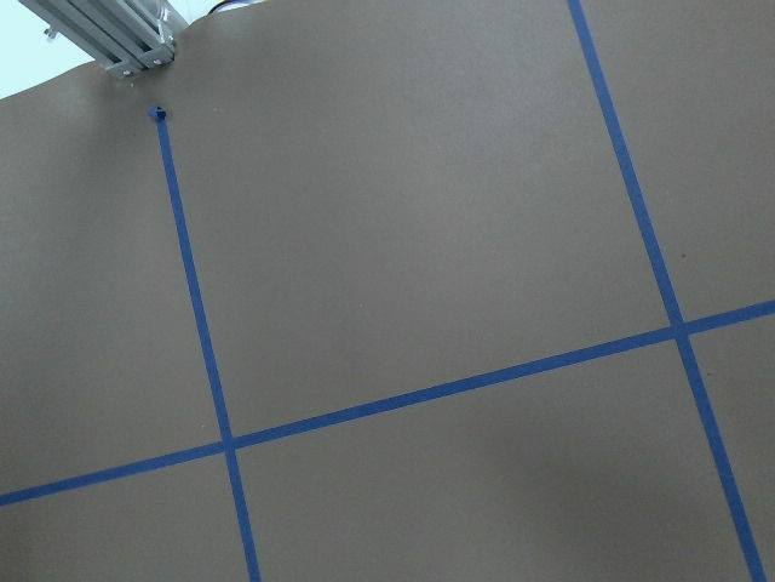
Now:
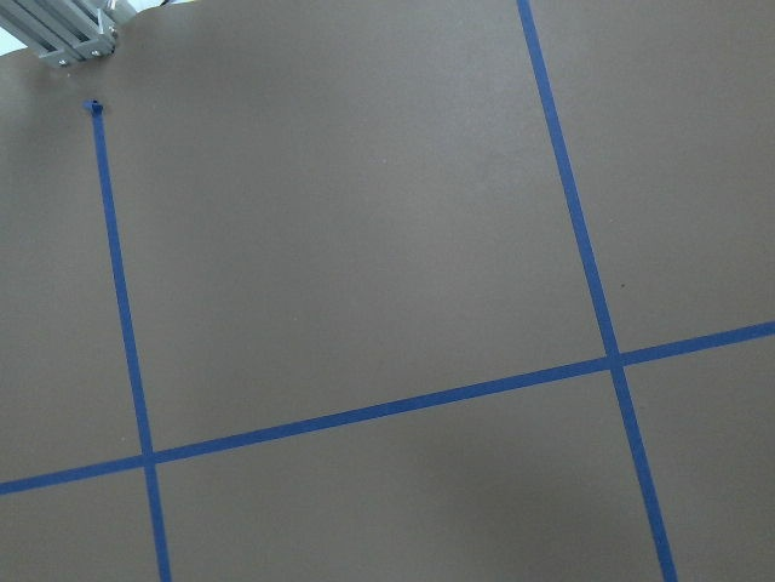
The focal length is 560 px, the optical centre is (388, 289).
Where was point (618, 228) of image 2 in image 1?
[676, 199]
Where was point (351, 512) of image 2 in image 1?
[426, 487]
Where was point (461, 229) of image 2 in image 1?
[519, 209]
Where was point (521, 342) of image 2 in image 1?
[584, 316]
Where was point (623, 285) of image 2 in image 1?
[684, 255]
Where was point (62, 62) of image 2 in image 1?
[126, 72]
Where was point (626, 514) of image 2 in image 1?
[699, 480]
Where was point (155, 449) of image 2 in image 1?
[234, 435]
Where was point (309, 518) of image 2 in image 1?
[385, 495]
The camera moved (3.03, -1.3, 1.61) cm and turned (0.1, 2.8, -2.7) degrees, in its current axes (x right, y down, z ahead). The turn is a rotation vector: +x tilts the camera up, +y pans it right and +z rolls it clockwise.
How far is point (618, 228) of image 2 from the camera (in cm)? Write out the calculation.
Same point in image 1: (676, 199)
Lens distortion: small
Without the rotation = (676, 199) rotated by (-0.1, -2.8, 2.7) degrees = (646, 215)
Disparity in x = 646 - 618 = 28 px
Pixels from centre = 646 - 388 = 258 px
Depth = (focal length * move right - pixels from centre * move ahead) / disparity = (560 * 3.03 - 258 * 1.61) / 28 = (1696.8 - 415.38) / 28 = 1281.42 / 28 = 45.8 cm
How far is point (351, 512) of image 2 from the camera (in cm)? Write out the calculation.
Same point in image 1: (426, 487)
Lens distortion: small
Without the rotation = (426, 487) rotated by (-0.1, -2.8, 2.7) degrees = (389, 489)
Disparity in x = 389 - 351 = 38 px
Pixels from centre = 389 - 388 = 1 px
Depth = (focal length * move right - pixels from centre * move ahead) / disparity = (560 * 3.03 - 1 * 1.61) / 38 = (1696.8 - 1.61) / 38 = 1695.19 / 38 = 44.6 cm
